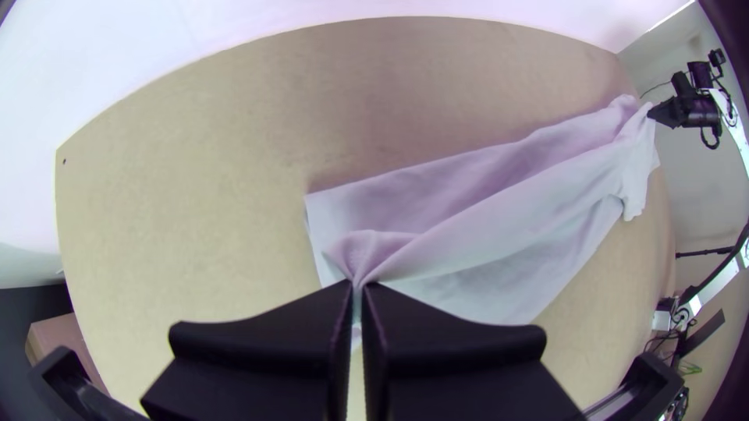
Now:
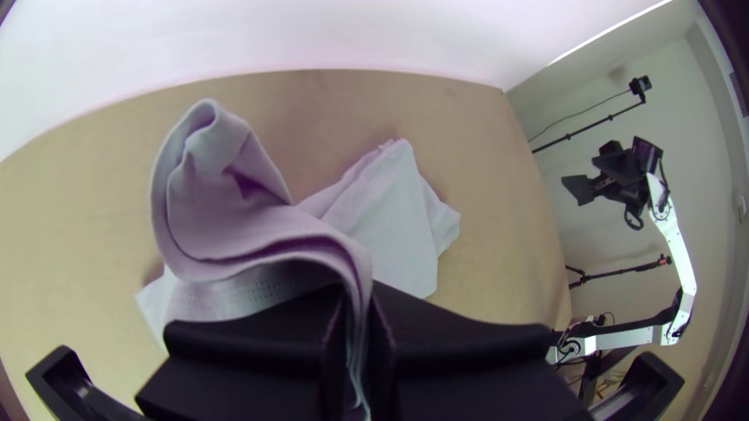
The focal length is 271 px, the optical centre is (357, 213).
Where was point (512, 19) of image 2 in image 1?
out of view
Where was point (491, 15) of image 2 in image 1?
out of view
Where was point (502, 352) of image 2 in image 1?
on the gripper
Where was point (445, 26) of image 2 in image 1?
out of view
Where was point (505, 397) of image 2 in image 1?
on the gripper
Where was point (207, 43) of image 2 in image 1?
out of view
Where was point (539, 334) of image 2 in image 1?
on the gripper
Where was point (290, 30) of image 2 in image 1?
out of view
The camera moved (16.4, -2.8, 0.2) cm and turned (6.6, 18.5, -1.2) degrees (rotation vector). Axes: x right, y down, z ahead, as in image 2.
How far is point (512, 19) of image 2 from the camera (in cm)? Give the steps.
In image 1: out of view, so can't triangulate
Depth by eye ≈ 36.3 cm
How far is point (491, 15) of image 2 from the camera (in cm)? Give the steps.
In image 1: out of view, so can't triangulate
Depth by eye ≈ 34.4 cm
